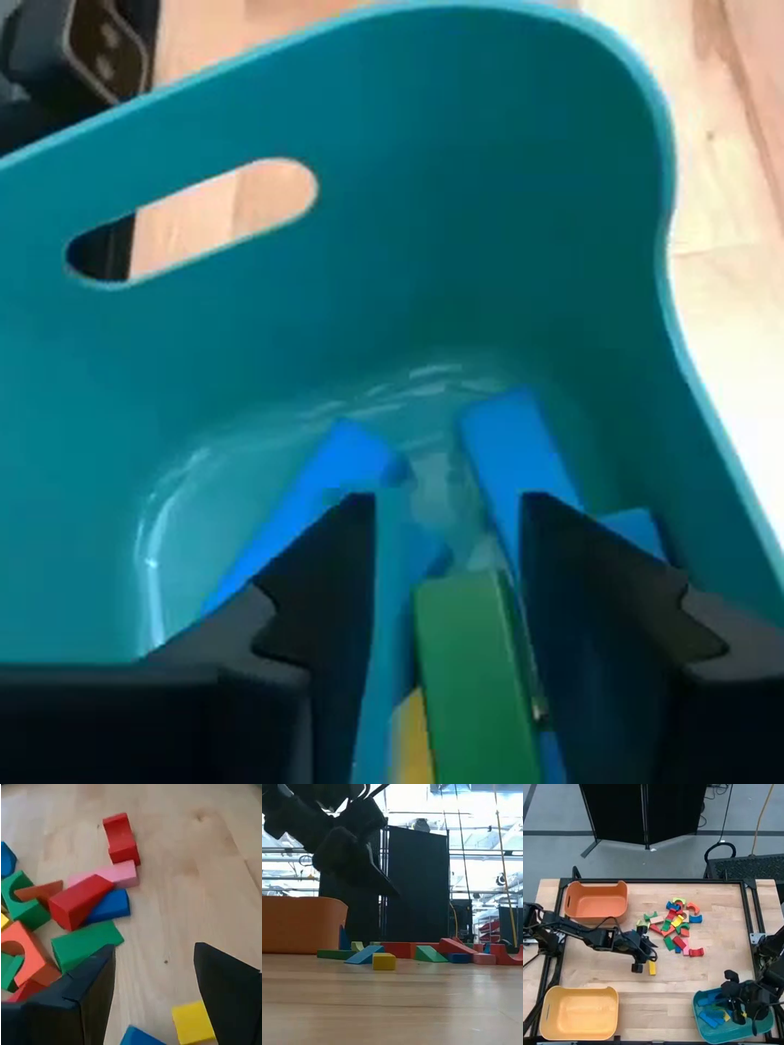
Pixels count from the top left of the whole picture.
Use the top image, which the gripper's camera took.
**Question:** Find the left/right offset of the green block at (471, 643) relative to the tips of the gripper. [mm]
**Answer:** right by 11 mm

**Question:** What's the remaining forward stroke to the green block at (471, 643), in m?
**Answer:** 0.039 m

